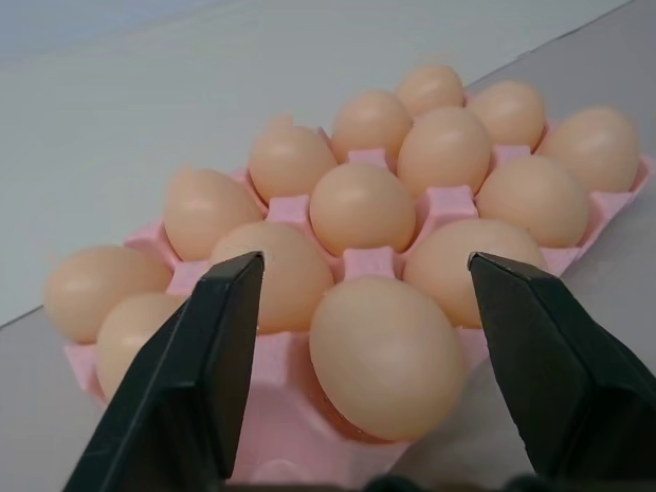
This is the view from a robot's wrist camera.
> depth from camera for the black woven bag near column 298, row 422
no black woven bag in view
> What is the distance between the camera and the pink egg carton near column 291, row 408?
12.6 centimeters
